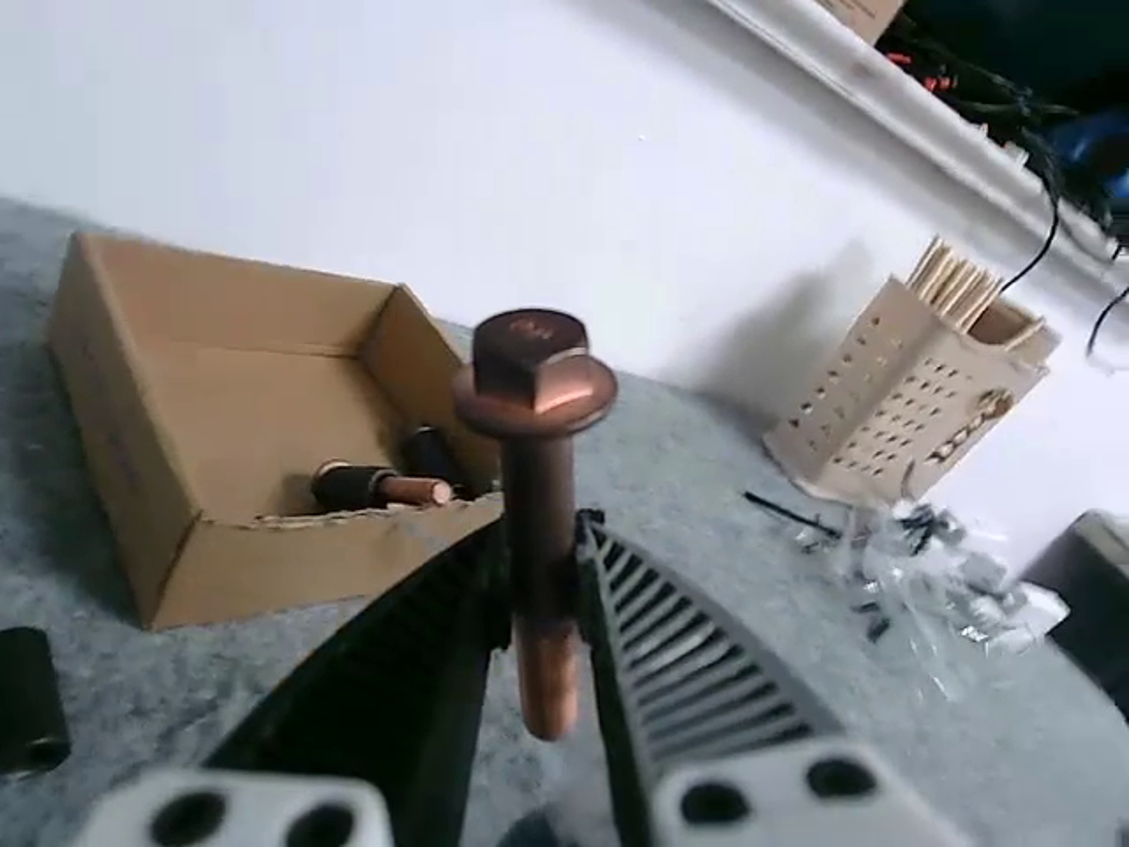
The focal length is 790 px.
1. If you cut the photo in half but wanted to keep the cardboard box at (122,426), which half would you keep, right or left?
Left
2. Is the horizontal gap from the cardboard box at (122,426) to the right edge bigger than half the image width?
Yes
